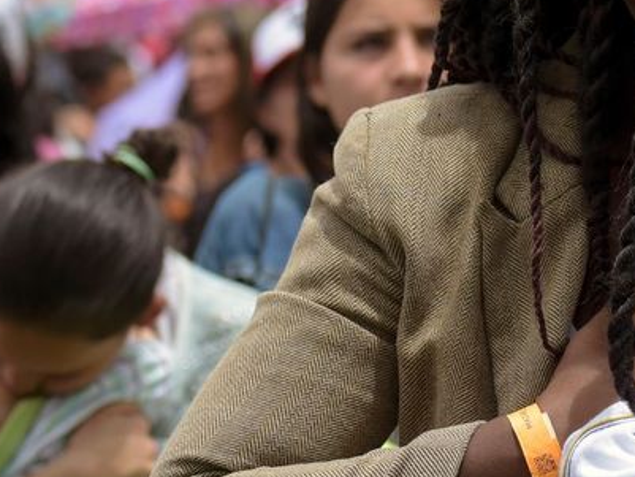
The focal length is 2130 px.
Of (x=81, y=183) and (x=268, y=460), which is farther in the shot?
(x=81, y=183)

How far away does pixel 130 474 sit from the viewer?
3.81 metres

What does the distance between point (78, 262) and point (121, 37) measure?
802 centimetres

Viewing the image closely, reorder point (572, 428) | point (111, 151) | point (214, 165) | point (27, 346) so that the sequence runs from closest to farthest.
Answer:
point (572, 428)
point (27, 346)
point (111, 151)
point (214, 165)

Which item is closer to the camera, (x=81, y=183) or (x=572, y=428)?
(x=572, y=428)

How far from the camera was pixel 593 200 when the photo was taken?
250 centimetres

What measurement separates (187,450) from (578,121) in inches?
23.9

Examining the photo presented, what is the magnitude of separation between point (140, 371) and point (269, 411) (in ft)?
4.69

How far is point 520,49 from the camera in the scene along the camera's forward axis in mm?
2513

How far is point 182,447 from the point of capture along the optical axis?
2543 mm

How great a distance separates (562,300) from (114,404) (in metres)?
1.56

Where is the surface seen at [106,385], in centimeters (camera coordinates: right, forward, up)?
(-38, 389, -27)

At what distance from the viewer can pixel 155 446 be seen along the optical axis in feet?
12.8

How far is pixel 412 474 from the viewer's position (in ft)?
7.84

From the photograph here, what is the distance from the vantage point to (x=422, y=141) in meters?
2.59

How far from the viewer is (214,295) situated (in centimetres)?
411

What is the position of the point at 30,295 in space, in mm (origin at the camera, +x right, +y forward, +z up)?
(-487, 3642, -97)

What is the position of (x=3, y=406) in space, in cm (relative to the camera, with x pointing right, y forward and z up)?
(-56, 385, -30)

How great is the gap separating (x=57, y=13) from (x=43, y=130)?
7846 mm

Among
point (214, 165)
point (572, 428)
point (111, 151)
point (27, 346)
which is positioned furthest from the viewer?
point (214, 165)

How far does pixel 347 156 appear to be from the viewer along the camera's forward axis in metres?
2.61

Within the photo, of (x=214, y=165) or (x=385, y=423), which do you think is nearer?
(x=385, y=423)

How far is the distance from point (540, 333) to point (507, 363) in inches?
2.2
